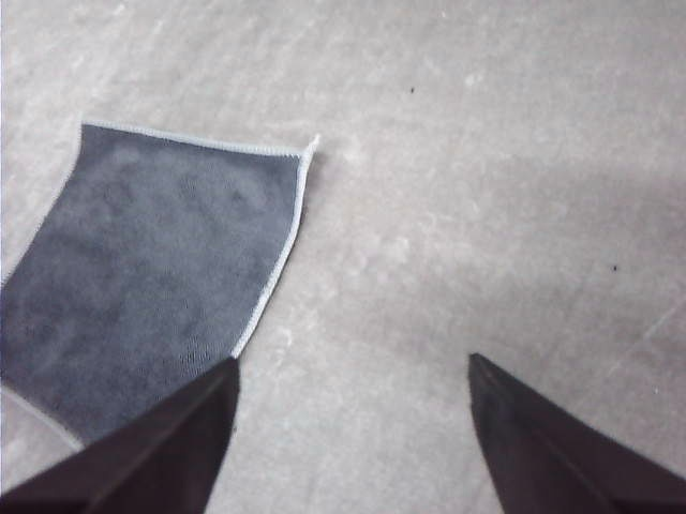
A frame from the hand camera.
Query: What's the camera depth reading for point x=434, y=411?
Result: About 9.5 inches.
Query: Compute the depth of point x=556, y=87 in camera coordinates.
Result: About 11.2 inches.
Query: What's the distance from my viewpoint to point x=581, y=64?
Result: About 11.2 inches.
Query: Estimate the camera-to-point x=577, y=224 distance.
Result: About 9.9 inches.
